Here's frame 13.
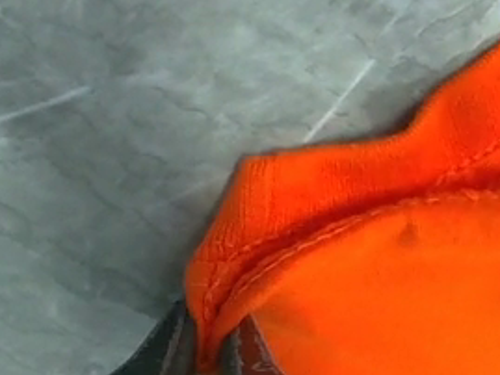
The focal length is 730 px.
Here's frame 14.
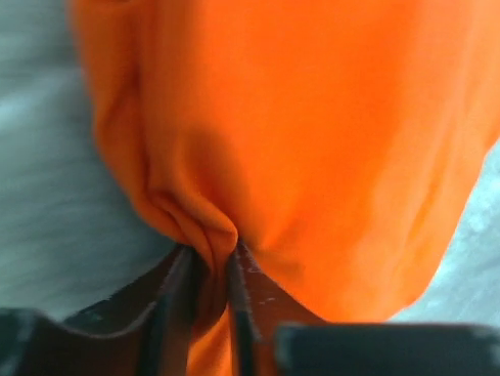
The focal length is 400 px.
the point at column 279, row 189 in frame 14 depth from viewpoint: 14.7 cm.
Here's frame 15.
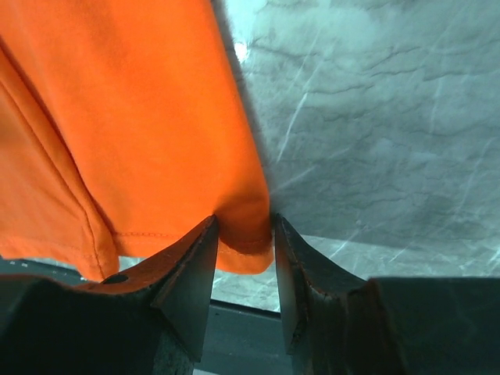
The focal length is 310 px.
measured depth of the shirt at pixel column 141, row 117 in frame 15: 12.4 cm.
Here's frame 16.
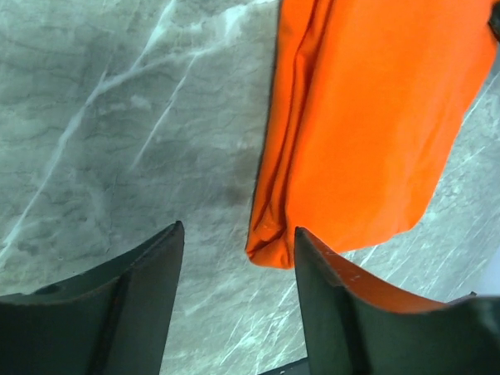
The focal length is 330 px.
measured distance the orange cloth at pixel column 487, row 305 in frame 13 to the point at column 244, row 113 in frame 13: 6.8 cm.
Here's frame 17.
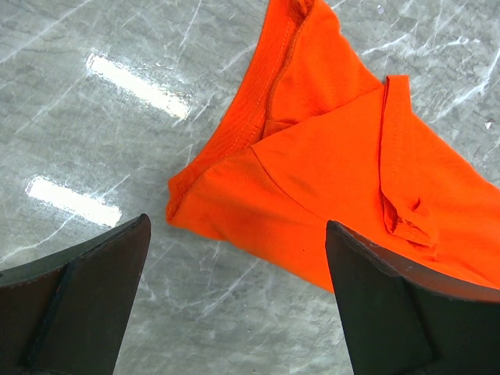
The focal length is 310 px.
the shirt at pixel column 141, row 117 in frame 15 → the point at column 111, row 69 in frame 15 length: 2.0 cm.
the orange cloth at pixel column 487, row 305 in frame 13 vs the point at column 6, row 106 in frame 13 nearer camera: The point at column 6, row 106 in frame 13.
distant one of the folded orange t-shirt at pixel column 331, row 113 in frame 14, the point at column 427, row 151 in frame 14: The point at column 427, row 151 in frame 14.
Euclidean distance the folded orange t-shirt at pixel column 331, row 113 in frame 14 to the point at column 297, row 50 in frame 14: 3.0 cm.
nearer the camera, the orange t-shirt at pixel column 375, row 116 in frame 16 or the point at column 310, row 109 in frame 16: The point at column 310, row 109 in frame 16.
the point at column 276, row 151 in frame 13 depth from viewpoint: 14.0 cm.
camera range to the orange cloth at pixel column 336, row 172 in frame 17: 25.8 cm.
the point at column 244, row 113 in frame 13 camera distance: 13.5 cm.
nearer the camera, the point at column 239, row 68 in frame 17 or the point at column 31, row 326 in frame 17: The point at column 31, row 326 in frame 17.
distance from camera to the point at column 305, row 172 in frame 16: 17.4 cm.
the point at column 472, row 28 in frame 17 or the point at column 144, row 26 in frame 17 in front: The point at column 144, row 26 in frame 17.
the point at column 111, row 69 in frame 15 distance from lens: 11.3 cm.
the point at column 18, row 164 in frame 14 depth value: 10.0 cm.
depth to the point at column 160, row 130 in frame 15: 12.6 cm.
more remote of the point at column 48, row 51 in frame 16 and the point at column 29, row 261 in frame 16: The point at column 29, row 261 in frame 16.
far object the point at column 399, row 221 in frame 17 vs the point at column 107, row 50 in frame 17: The point at column 399, row 221 in frame 17.
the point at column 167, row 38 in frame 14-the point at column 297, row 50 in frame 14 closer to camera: The point at column 167, row 38 in frame 14.
